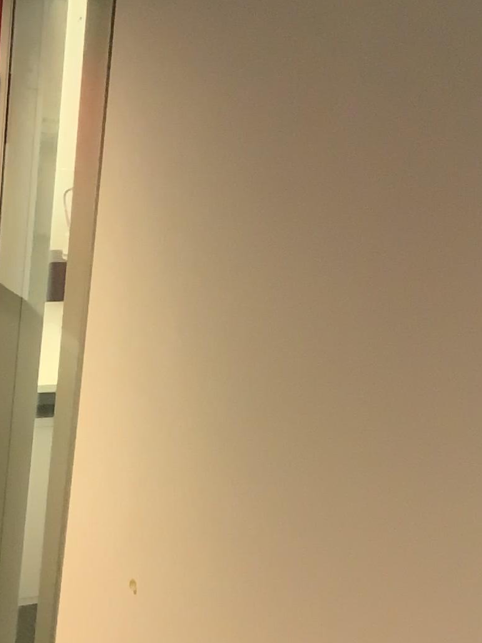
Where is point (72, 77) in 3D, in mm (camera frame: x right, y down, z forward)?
(-283, -411, 1674)

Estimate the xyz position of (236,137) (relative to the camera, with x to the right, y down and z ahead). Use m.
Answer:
(0.00, -0.18, 0.97)

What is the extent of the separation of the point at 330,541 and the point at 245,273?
27 cm

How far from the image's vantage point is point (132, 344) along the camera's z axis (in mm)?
1200

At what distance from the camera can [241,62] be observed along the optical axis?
964 mm

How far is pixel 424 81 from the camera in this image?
0.72m

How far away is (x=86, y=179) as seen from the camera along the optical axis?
1661 mm

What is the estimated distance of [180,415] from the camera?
1.09 meters

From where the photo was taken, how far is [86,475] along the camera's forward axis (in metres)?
1.36

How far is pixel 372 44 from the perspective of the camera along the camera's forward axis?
77cm

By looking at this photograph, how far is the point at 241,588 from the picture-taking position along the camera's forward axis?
38.1 inches

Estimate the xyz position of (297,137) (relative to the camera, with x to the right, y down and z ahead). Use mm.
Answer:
(50, -162, 874)

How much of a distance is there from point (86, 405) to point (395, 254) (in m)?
0.70

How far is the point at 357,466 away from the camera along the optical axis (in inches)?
31.3
